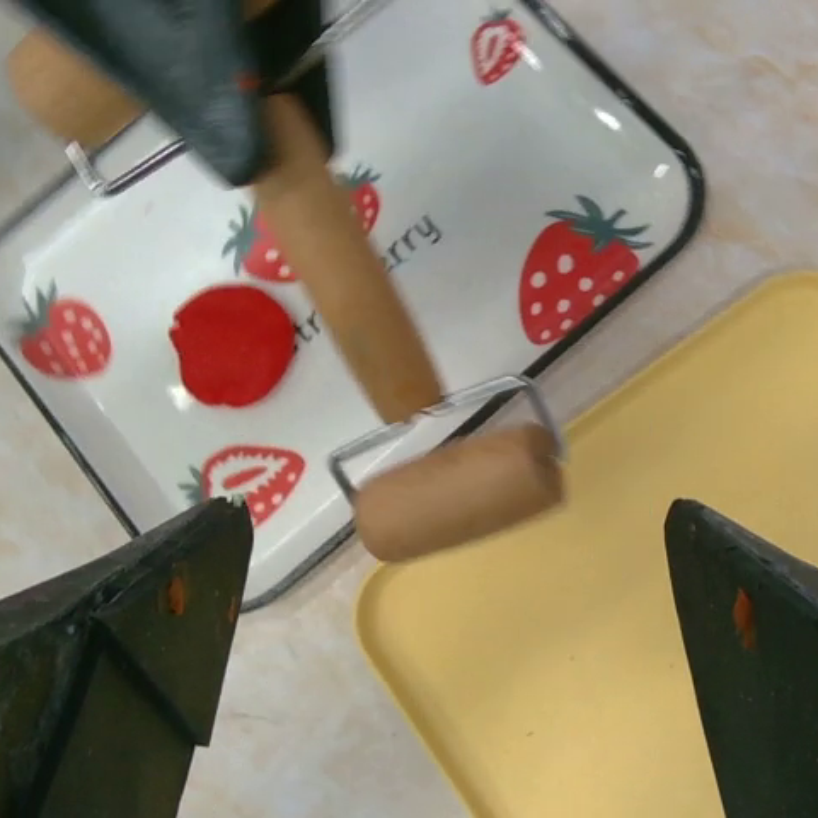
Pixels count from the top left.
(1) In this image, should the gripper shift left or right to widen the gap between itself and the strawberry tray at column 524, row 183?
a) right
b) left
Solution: b)
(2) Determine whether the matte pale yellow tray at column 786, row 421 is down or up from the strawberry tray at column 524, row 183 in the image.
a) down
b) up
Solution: a)
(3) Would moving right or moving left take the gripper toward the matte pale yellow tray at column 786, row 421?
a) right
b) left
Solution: a)
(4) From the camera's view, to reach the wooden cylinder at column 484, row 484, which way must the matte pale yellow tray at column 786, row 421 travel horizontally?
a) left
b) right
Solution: a)
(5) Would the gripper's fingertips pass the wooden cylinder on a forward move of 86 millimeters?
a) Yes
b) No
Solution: a)
